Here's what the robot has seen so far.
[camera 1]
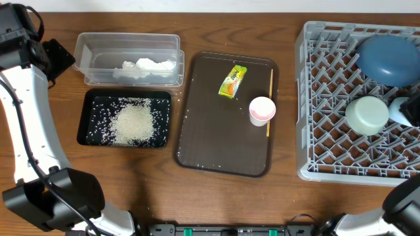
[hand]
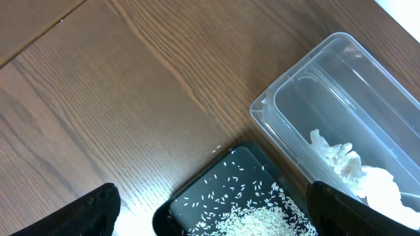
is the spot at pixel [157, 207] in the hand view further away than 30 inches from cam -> No.
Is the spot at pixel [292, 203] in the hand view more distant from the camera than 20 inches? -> No.
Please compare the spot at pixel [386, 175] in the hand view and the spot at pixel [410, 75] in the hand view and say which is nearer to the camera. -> spot at pixel [386, 175] in the hand view
